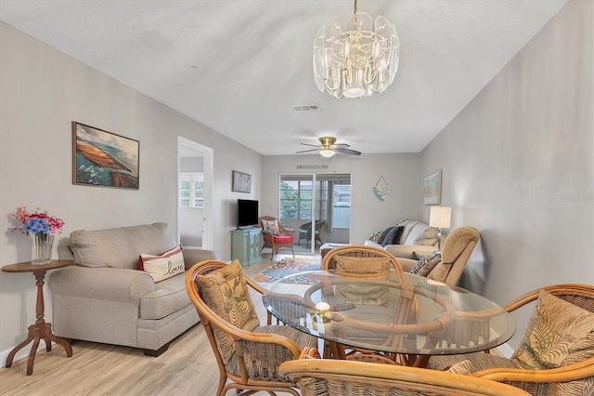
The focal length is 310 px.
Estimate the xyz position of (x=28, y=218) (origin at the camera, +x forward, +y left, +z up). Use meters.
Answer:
(2.31, 2.01, -0.16)

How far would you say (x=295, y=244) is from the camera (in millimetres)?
8438

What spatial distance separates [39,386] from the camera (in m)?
2.08

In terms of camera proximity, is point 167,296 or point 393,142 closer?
point 167,296

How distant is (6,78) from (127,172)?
1313 millimetres

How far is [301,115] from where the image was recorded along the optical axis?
440 cm

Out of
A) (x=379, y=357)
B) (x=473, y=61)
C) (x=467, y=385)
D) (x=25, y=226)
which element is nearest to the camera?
(x=467, y=385)

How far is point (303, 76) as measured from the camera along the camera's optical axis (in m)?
3.08

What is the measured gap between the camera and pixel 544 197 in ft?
6.93

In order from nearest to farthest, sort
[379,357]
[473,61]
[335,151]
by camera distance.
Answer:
[379,357], [473,61], [335,151]

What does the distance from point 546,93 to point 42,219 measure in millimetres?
3761

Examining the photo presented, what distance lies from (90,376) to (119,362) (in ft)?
0.74

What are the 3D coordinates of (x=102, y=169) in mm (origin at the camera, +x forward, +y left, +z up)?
(3123, 1971, 287)

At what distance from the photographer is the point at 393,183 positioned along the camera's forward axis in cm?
733

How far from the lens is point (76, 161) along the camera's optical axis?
112 inches

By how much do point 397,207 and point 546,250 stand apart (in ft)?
17.3

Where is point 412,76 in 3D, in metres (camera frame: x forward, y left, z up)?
(3.02, -1.13, 1.19)

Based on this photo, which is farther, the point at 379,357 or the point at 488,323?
the point at 379,357

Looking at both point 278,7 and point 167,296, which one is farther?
point 167,296

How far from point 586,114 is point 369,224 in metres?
5.81

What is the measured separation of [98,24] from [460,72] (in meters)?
3.06

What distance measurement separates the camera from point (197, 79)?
3.19 metres

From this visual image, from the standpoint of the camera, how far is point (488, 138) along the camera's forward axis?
3115 mm
